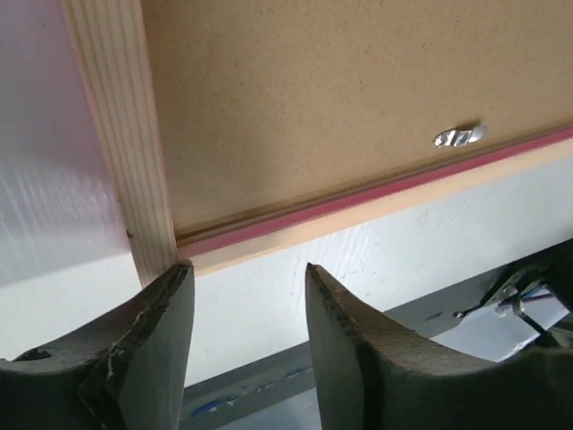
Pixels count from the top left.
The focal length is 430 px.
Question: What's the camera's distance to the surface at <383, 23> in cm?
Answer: About 12.2cm.

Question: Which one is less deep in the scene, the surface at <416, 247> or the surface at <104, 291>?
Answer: The surface at <104, 291>.

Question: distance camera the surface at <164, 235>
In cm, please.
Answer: About 13.2cm.

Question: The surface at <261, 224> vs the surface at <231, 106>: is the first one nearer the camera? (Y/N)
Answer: N.

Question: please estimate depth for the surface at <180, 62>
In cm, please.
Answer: About 10.2cm.

